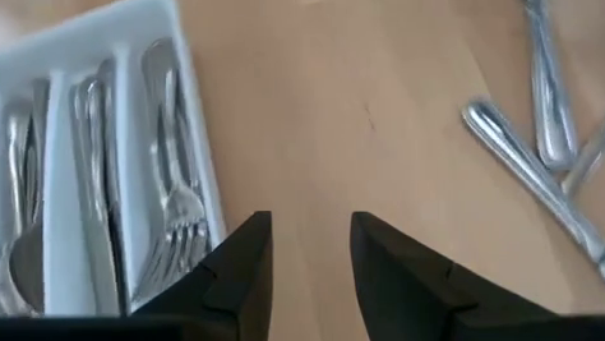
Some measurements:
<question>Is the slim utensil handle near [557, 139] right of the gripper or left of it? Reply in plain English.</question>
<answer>Compared with the jaws, the slim utensil handle near [557, 139] is off to the right.</answer>
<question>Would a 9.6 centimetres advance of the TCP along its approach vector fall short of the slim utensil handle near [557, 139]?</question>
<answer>yes</answer>
